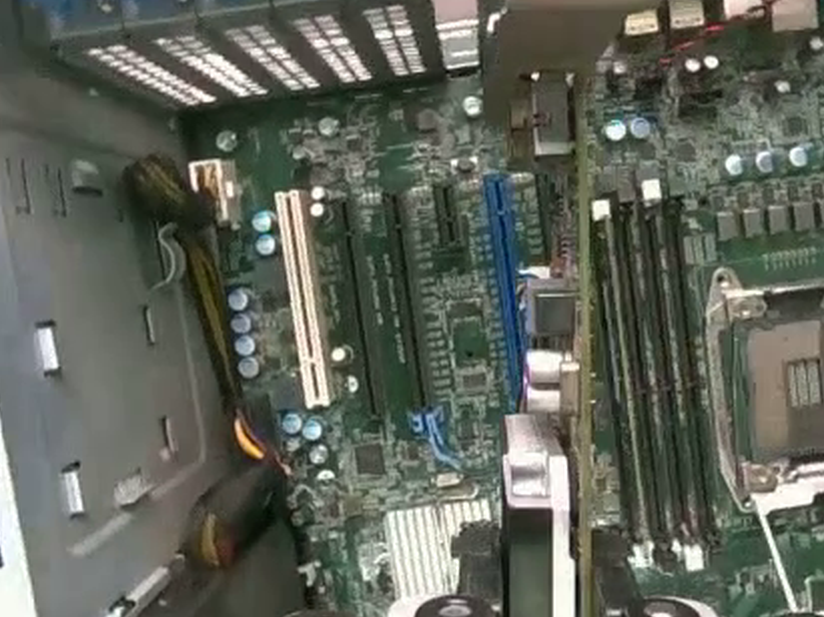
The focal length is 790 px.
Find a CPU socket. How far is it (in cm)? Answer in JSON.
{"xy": [800, 351], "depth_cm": 32.7}
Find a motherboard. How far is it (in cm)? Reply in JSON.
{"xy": [800, 253], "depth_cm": 32.6}
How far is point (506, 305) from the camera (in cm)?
32.1
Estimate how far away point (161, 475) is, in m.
0.265
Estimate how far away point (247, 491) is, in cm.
26.9
